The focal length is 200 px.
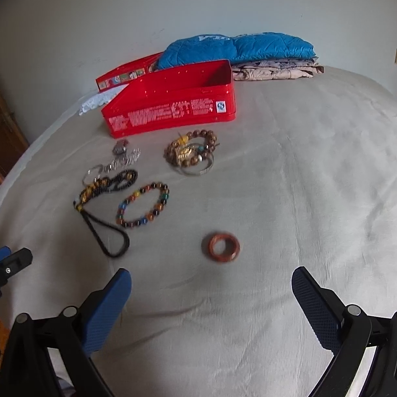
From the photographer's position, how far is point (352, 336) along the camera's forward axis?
0.040 meters

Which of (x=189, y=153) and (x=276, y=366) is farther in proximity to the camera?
(x=189, y=153)

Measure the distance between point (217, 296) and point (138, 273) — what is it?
0.080m

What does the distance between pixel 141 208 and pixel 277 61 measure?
548 mm

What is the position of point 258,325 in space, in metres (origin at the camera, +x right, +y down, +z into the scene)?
(0.046, 0.100, 0.130)

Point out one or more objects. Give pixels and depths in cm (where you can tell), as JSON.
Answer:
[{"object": "black cord", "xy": [96, 190]}, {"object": "red-brown ring bangle", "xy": [221, 245]}, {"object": "multicoloured bead bracelet", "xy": [143, 205]}, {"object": "open red tin box", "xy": [175, 100], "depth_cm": 30.7}, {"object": "beige bed sheet", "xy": [309, 202], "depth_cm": 19.3}]

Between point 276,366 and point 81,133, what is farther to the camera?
point 81,133

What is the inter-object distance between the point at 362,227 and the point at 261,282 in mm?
129

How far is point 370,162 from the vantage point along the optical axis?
212 mm

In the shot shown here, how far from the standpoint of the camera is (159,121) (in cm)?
33.9

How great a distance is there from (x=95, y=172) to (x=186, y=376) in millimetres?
317

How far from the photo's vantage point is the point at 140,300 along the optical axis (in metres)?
0.161

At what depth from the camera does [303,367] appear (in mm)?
96

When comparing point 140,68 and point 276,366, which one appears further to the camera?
point 140,68

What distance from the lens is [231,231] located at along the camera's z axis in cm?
19.1

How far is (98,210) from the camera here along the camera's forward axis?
9.77 inches

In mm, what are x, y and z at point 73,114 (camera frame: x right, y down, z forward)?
(-524, -357, 660)

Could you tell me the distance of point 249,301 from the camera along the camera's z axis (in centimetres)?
14.4
